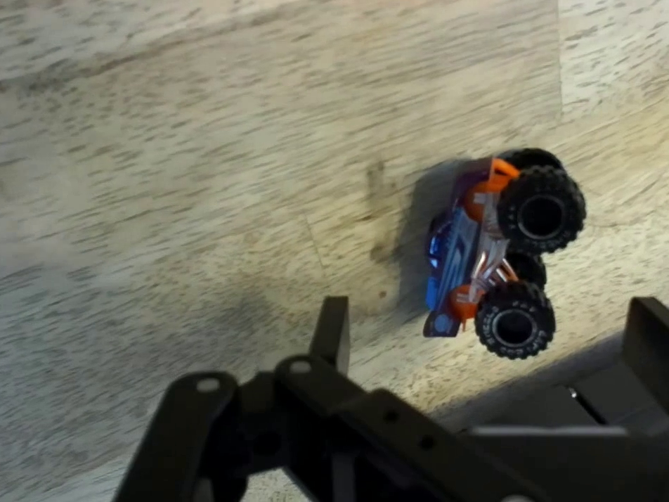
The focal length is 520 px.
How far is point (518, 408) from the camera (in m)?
0.256
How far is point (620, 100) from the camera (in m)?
0.213
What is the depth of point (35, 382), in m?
0.165
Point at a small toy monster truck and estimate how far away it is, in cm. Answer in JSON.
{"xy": [511, 219], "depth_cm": 16.0}
